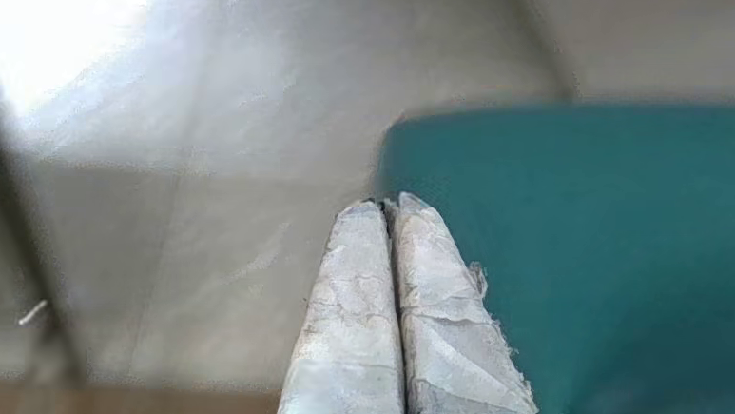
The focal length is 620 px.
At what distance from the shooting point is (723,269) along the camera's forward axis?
379 mm

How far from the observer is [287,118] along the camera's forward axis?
1.489 meters

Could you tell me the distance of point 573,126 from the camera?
1.624ft

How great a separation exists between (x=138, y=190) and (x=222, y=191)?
0.556 feet

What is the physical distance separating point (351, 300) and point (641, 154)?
427 mm

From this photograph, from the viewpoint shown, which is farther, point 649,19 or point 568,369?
point 649,19

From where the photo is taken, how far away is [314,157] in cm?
139.3

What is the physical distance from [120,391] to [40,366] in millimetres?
133

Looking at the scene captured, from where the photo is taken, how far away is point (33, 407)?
0.857m

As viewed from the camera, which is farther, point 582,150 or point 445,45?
point 445,45

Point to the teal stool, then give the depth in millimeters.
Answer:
(671, 283), 365 millimeters

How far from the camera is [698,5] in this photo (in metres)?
1.148

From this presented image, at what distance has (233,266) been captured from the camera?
111.9 cm

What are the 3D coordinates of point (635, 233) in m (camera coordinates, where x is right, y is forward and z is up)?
(0.169, 0.398, -0.018)

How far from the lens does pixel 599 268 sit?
0.369m

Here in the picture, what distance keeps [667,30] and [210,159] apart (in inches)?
37.16

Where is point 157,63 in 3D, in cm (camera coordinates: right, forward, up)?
(-53.9, 158.3, 36.7)

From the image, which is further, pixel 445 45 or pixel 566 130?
pixel 445 45
